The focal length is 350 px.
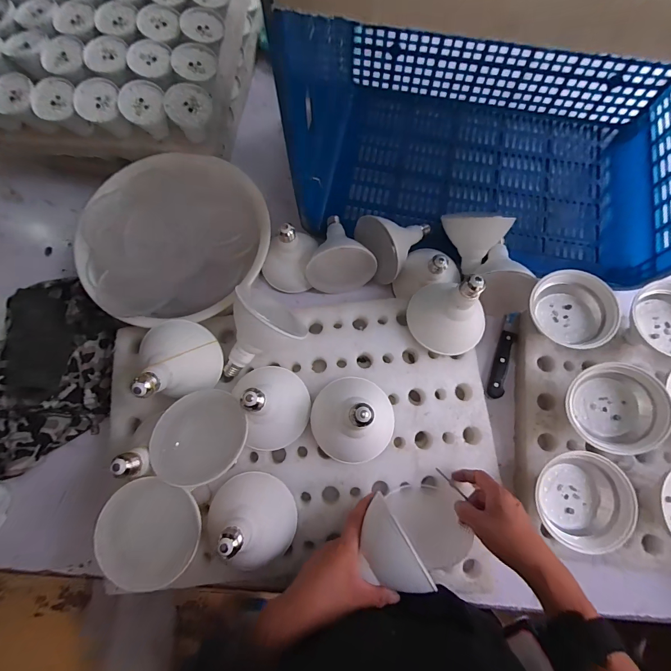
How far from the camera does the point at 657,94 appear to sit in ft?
2.035

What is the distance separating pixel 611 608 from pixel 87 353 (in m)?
0.871

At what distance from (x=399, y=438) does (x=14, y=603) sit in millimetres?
1416

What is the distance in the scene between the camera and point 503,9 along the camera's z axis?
20.5 cm

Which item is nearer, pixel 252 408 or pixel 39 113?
pixel 252 408

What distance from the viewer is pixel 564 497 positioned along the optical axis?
0.464 meters

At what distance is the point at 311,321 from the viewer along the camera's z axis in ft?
1.806

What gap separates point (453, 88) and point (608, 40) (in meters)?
0.564

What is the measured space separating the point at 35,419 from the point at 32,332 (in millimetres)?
138

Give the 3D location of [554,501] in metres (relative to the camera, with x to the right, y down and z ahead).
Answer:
(0.286, 0.216, 0.462)

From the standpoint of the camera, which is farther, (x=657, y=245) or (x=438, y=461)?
(x=657, y=245)

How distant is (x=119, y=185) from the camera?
1.706 feet

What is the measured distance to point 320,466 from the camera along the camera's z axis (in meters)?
0.498

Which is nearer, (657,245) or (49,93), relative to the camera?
(49,93)

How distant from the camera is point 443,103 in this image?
0.704 meters

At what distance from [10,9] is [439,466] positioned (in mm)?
923

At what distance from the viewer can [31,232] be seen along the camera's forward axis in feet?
2.456

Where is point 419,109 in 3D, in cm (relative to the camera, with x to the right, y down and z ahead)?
(16.7, -45.1, 70.5)

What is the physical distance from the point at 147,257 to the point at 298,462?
0.360m

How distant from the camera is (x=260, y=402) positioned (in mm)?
397

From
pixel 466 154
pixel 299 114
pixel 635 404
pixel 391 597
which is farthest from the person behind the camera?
pixel 466 154

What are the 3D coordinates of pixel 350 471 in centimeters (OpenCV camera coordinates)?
(2.1, 19.0, 49.5)

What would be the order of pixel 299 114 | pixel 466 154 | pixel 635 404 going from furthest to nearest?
pixel 466 154 → pixel 635 404 → pixel 299 114
